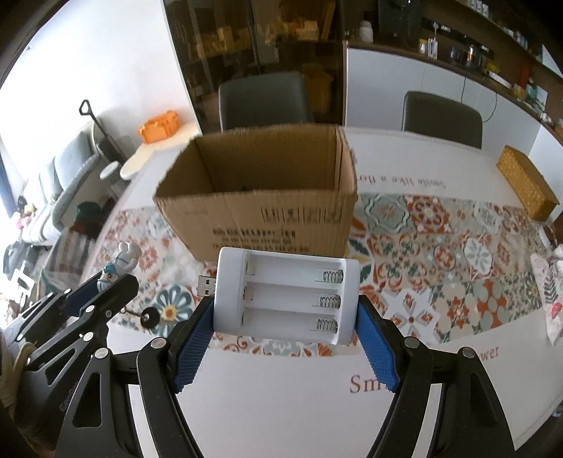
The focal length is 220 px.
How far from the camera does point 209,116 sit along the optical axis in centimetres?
109.8

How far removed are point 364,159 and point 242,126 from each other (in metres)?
0.605

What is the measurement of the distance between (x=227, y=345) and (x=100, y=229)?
0.542m

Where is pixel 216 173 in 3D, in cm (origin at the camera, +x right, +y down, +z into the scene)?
(-12.2, -12.2, 36.0)

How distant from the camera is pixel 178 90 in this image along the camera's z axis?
1153 millimetres

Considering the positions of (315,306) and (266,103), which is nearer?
(315,306)

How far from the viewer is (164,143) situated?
48.34 inches

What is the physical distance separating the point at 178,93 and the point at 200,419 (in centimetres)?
177.0

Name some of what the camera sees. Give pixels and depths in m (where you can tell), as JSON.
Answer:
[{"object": "round white table", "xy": [282, 405], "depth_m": 0.215}, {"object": "white USB battery charger", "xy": [287, 298], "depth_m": 0.106}, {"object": "woven basket", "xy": [526, 183]}, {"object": "patterned runner", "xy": [440, 257], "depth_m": 0.301}]

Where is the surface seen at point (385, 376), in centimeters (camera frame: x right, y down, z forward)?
(3.7, 4.9, 6.2)

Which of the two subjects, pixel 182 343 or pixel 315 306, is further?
pixel 315 306

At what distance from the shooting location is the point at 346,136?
1.744 ft

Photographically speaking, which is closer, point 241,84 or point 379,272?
point 379,272

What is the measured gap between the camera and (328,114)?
1.087 m

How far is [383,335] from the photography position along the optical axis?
0.074 m

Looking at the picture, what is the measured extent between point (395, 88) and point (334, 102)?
1.247 ft

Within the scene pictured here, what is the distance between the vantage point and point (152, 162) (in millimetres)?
588

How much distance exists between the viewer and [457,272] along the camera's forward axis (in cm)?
28.1
